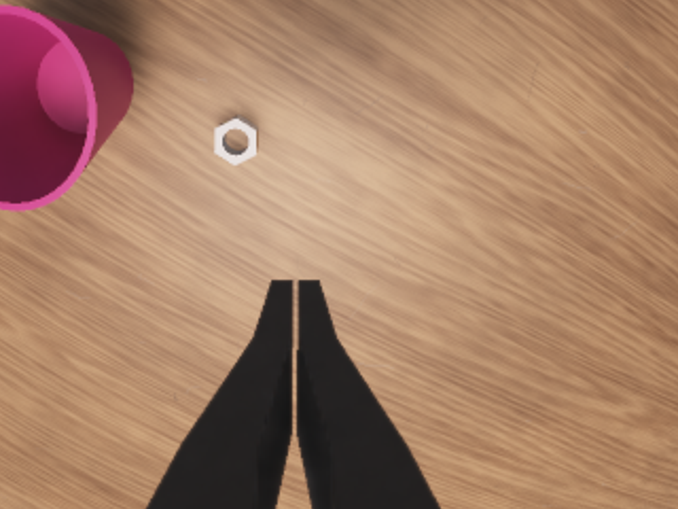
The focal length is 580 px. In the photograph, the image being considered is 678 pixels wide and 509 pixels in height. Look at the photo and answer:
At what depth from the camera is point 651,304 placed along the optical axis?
12.46 inches

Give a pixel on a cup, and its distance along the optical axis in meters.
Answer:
[22,104], 0.235 meters

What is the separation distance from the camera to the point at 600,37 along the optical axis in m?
0.254

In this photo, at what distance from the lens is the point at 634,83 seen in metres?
0.264

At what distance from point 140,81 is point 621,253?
0.270 m

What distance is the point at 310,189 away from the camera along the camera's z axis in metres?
0.277

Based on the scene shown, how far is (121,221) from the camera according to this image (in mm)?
280

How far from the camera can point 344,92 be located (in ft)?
0.852

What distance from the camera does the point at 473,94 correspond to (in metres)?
0.263

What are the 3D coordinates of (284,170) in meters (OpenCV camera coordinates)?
(-0.026, -0.040, 0.273)

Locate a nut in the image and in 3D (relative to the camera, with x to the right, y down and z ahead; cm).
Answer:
(227,149), at (-5.2, -4.8, 26.2)

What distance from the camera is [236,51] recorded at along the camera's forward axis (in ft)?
0.819

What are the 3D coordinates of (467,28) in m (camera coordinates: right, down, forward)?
(0.061, -0.103, 0.250)
